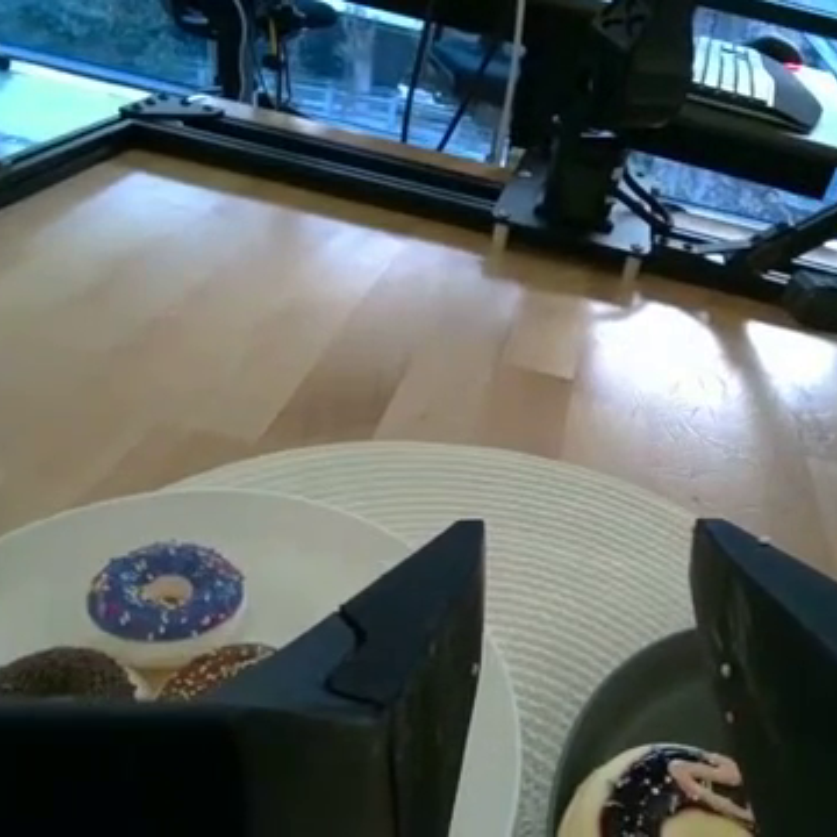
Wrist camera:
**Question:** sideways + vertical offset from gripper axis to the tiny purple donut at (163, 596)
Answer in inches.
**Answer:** 5.1 inches to the left and 3.1 inches down

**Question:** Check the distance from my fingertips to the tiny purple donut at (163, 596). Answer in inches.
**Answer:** 7.5 inches

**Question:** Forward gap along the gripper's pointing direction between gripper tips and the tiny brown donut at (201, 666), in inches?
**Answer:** 3.6 inches

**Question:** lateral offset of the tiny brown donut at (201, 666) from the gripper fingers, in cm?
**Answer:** 10.8 centimetres to the left

